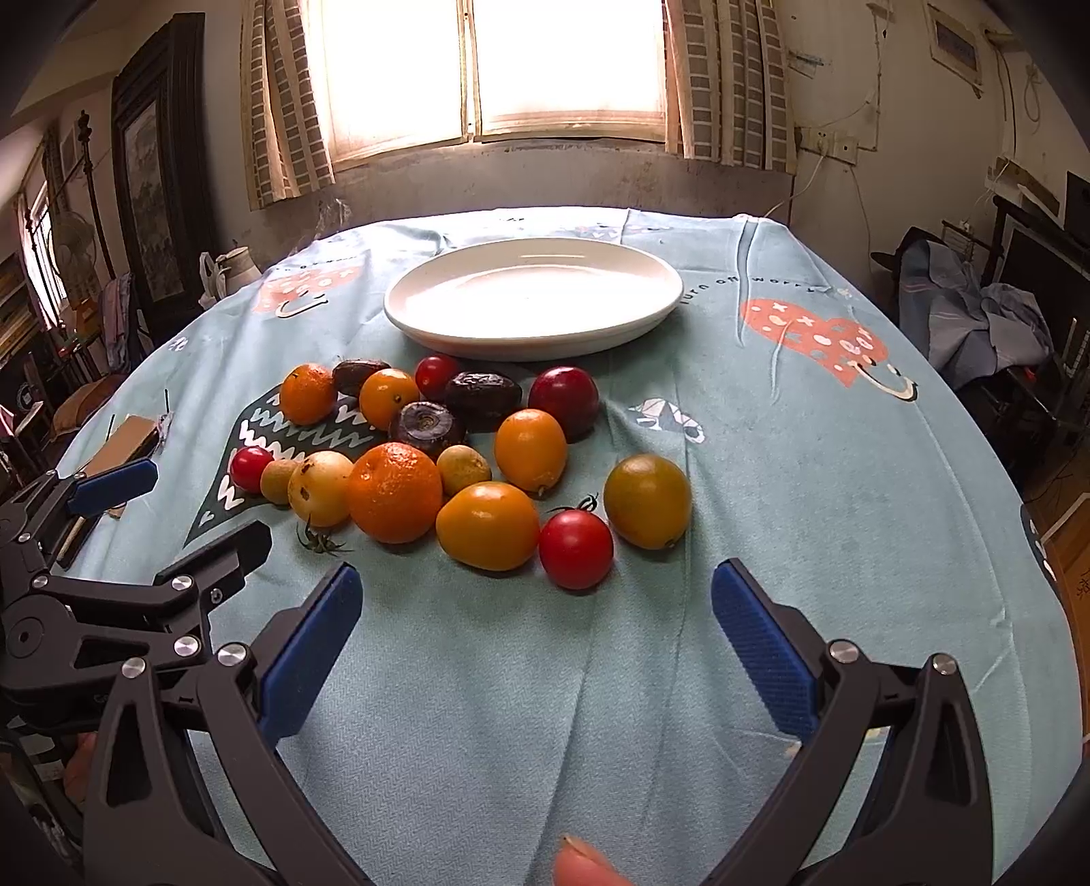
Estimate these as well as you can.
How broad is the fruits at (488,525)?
4.2 centimetres.
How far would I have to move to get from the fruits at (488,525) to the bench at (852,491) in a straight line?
18.5 centimetres.
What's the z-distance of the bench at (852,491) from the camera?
17.4 centimetres.
